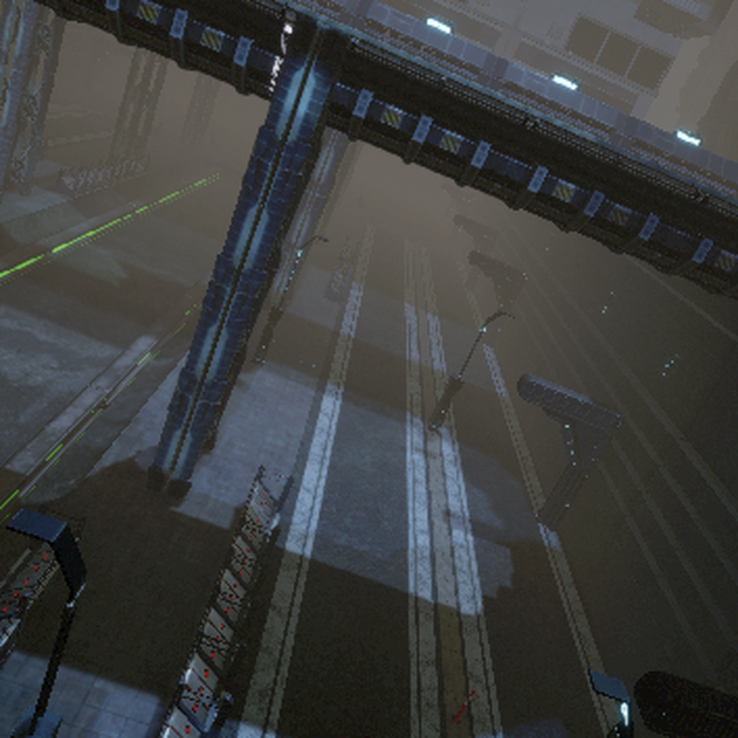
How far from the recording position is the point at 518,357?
3557 cm

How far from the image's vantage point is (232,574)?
1528 cm

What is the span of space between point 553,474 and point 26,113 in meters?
27.5

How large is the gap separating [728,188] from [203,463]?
78.7 feet

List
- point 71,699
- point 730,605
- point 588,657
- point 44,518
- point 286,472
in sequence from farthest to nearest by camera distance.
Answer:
point 286,472, point 588,657, point 730,605, point 71,699, point 44,518

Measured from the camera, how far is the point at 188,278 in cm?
3437

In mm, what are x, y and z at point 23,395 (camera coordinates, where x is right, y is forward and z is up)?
(-10672, 20876, -779)

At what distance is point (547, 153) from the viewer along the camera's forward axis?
13.7 metres

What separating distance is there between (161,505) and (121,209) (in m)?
25.3

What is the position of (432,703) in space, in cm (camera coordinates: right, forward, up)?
(142, 1511, -742)

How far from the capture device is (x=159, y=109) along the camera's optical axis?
226ft

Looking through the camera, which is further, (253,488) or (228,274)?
(253,488)

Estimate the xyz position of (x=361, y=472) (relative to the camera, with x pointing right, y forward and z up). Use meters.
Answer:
(-0.23, 22.36, -3.41)

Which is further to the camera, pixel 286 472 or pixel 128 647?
pixel 286 472

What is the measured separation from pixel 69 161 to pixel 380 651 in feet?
119

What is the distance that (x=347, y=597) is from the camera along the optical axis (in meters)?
17.0

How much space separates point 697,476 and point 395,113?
11928 mm

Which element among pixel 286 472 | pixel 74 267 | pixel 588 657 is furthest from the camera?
pixel 74 267

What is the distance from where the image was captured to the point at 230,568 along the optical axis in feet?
49.9

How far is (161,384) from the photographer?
22.3 metres

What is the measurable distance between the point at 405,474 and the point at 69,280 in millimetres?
17042

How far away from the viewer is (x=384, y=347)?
33.4 m

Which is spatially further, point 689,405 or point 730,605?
point 689,405
